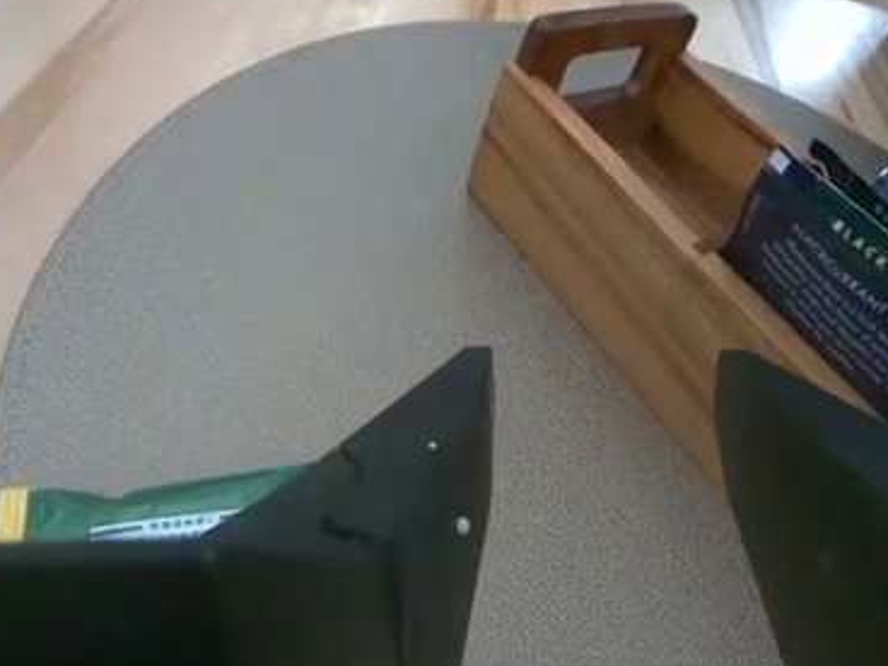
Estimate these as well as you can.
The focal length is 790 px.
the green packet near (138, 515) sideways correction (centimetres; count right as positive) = -8.9
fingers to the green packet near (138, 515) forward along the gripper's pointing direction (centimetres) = 2.8
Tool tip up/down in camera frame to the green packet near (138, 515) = down
